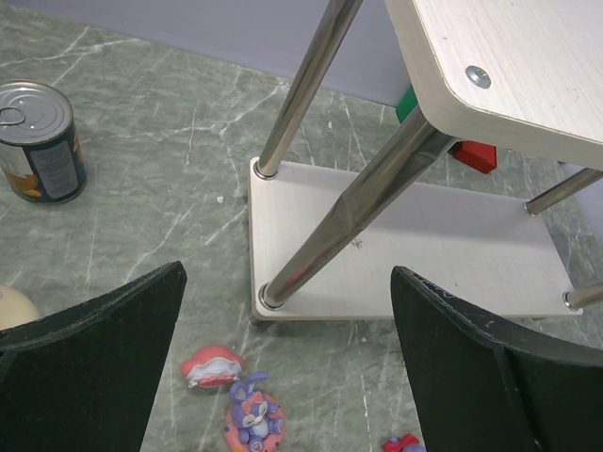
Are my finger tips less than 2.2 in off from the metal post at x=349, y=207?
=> No
